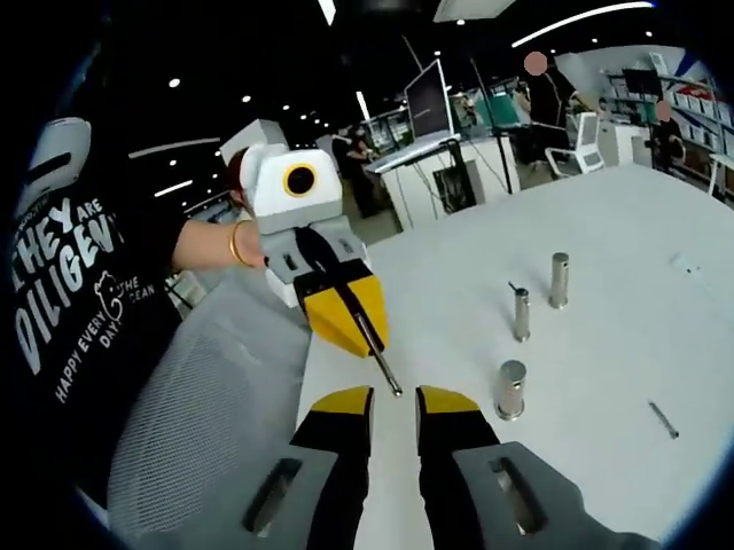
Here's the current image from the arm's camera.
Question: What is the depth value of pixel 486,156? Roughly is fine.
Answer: 171 centimeters

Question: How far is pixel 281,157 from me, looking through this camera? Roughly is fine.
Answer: 15 centimeters

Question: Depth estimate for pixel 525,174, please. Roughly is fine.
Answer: 216 centimeters

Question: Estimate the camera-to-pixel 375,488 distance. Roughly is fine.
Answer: 15 centimeters

